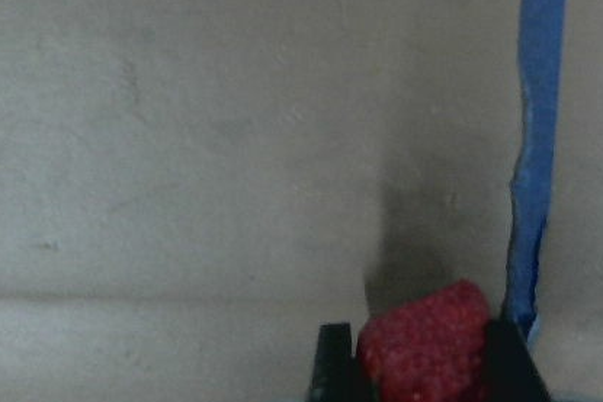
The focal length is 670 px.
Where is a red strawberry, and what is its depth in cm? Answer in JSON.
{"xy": [420, 350], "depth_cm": 13.3}
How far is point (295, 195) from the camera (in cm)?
16.0
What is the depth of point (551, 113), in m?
0.156
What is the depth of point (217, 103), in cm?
15.6
